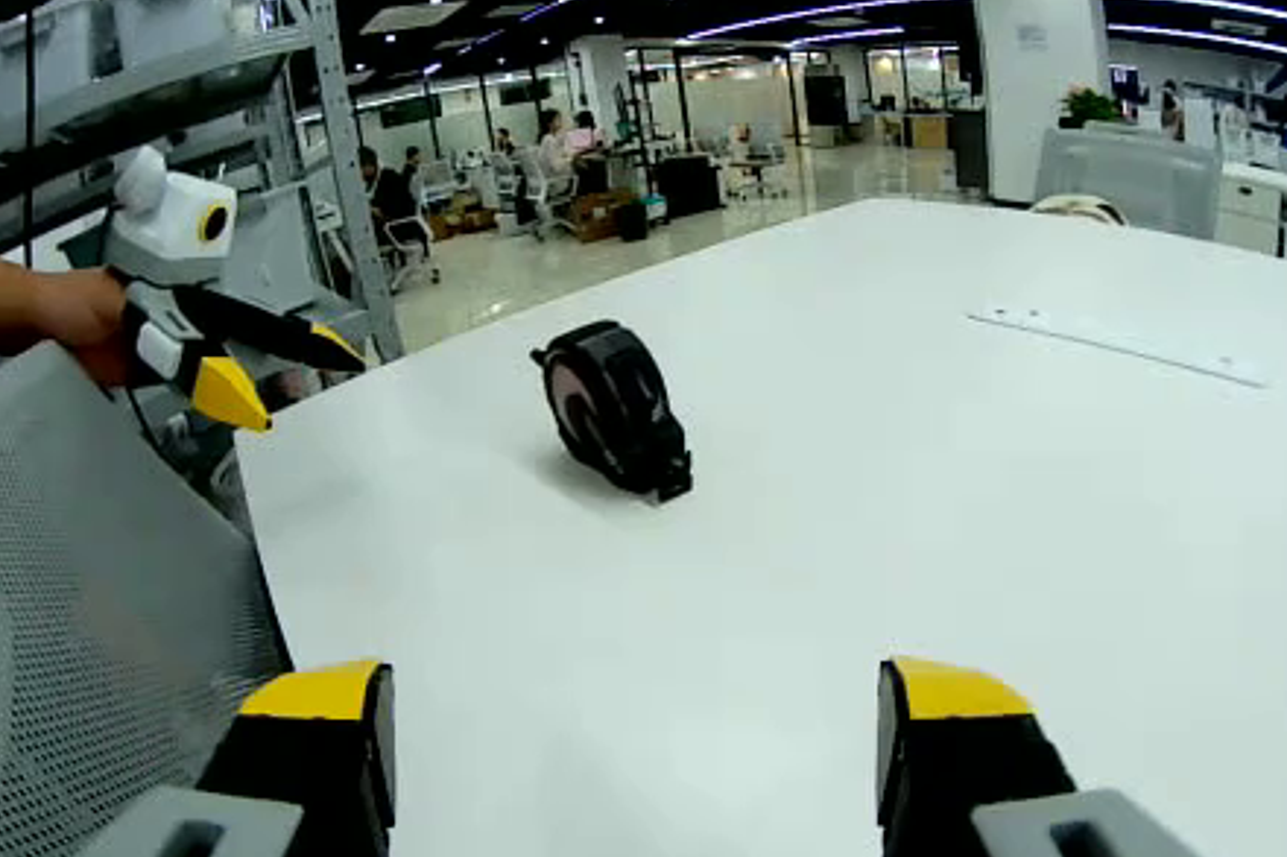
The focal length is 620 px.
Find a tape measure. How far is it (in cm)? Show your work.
Location: (615, 405)
Edge pixels: (579, 329), (646, 495)
Size in pixels = √((646 − 579)² + (495 − 329)²) = 179 px
True size ≈ 10.0 cm
Distance from the camera = focal length × true size / size in pixels = 620 × 10.0 / 179 = 34.6 cm
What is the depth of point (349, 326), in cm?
101.8
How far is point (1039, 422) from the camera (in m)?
0.340
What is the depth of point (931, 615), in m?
0.227
